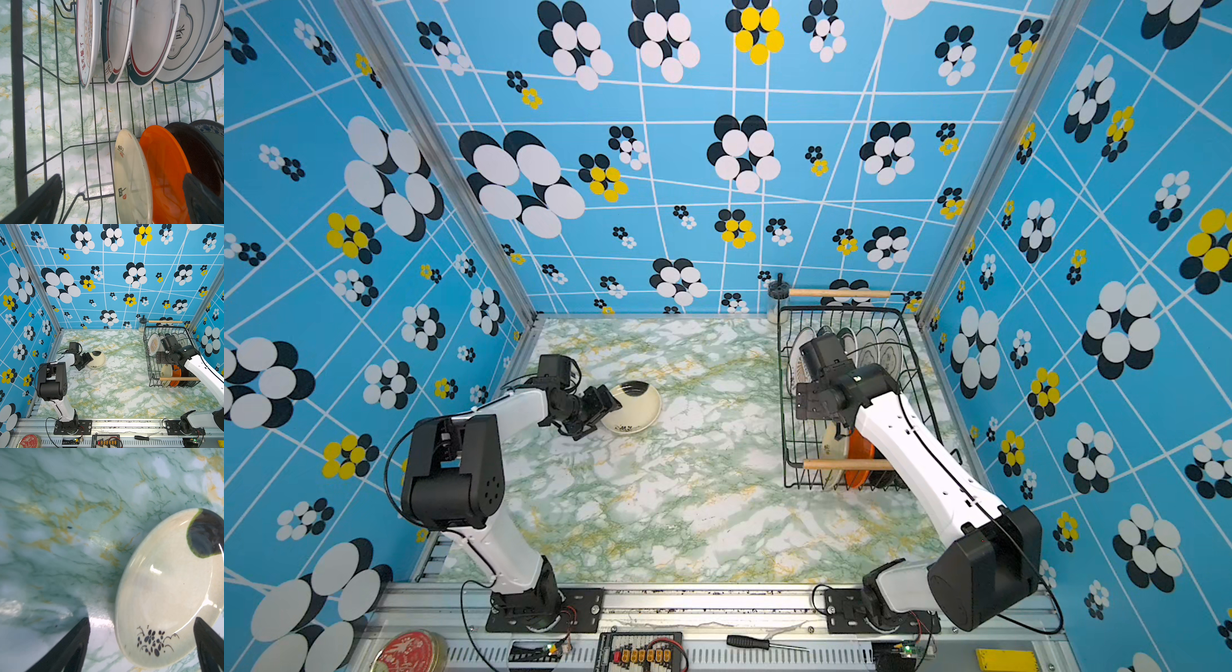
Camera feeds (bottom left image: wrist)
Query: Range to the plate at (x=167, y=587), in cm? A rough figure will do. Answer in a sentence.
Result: From the viewpoint of this photo, the plate at (x=167, y=587) is 12 centimeters away.
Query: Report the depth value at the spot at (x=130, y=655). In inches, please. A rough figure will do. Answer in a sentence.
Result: Looking through the camera, the spot at (x=130, y=655) is about 4 inches away.
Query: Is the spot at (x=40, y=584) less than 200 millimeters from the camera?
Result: Yep
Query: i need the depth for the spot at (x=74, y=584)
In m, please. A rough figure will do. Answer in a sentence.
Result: The camera sees the spot at (x=74, y=584) at a depth of 0.10 meters.
